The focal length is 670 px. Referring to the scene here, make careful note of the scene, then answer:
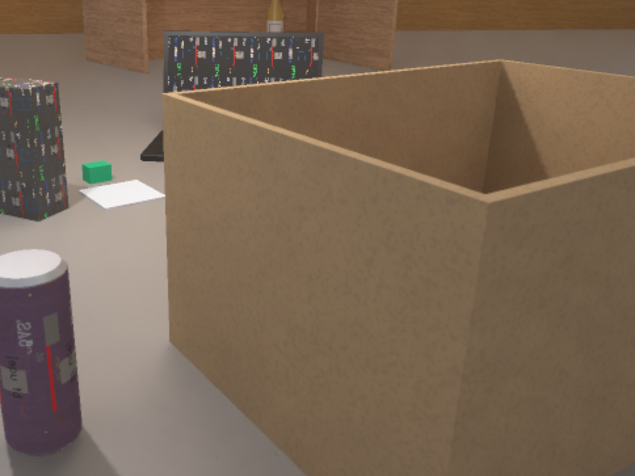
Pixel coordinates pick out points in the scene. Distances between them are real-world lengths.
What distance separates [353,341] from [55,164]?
1.998 ft

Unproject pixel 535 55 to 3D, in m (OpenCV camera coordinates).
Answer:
(0.817, -0.698, 2.680)

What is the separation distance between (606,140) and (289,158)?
39.6 cm

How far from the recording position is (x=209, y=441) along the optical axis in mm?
464

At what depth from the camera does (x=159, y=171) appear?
1062 millimetres

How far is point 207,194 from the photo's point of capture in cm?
47.3

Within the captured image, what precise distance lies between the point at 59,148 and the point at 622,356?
69.1 centimetres

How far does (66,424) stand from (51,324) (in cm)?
7.8

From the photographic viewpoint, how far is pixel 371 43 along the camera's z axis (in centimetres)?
222.3

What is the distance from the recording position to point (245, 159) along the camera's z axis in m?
0.42

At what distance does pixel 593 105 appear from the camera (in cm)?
66.5

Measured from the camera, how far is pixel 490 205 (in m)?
0.29

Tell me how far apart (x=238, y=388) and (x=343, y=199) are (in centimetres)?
20.4

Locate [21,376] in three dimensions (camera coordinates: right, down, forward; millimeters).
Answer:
(-189, 89, 403)

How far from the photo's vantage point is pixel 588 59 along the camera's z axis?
2.59m

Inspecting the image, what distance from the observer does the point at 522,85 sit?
71.6cm

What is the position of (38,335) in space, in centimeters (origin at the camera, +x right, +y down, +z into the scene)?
(-17.4, 6.1, 39.7)
